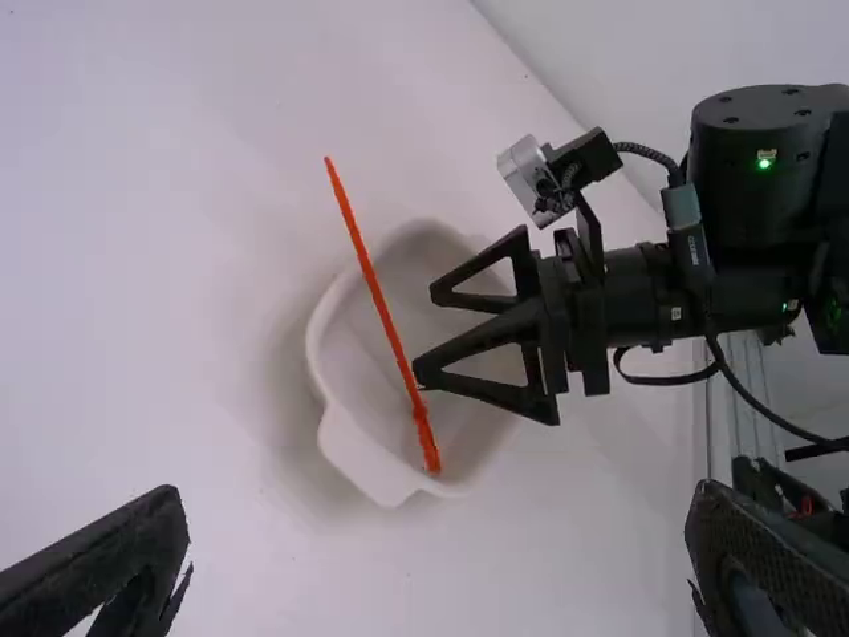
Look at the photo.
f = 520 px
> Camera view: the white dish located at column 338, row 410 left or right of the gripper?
left
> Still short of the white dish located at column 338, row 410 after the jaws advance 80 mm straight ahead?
yes
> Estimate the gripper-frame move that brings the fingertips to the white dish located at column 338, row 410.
49 mm to the left; 82 mm down; 145 mm forward
